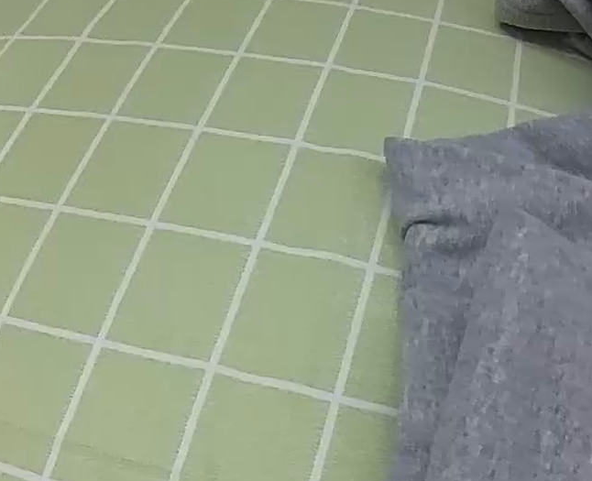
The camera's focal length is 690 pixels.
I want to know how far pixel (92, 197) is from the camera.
9.5 in

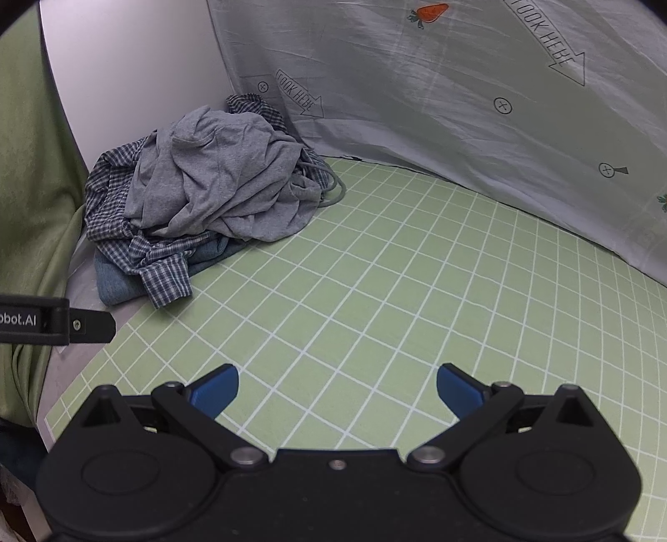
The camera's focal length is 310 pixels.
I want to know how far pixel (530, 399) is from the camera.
3.0 in

